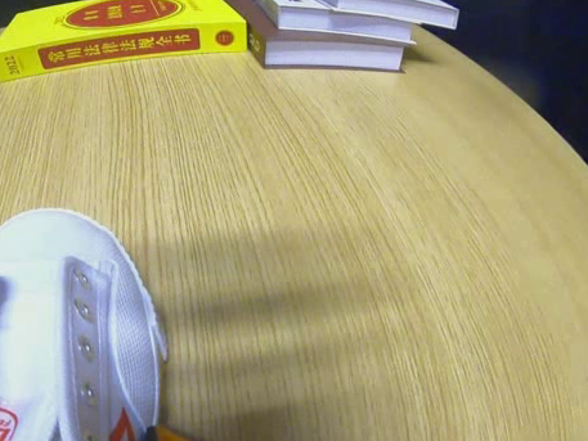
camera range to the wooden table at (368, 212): 252 millimeters
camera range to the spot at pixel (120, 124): 283 millimeters
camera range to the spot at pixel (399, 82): 392 millimeters
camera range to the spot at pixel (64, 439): 83 millimeters
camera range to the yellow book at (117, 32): 338 millimeters
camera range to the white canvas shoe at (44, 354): 103 millimeters
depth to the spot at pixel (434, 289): 221 millimeters
